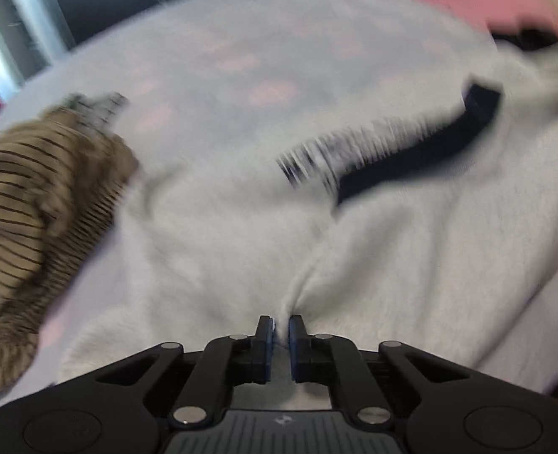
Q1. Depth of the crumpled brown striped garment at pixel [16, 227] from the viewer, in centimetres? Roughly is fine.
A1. Roughly 22 centimetres

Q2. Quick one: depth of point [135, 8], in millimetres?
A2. Roughly 1761 millimetres

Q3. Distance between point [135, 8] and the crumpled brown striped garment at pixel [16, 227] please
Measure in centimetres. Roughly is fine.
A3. Roughly 241 centimetres

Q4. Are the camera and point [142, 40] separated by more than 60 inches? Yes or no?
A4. No

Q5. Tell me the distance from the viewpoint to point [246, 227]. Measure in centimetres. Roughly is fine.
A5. Roughly 22 centimetres

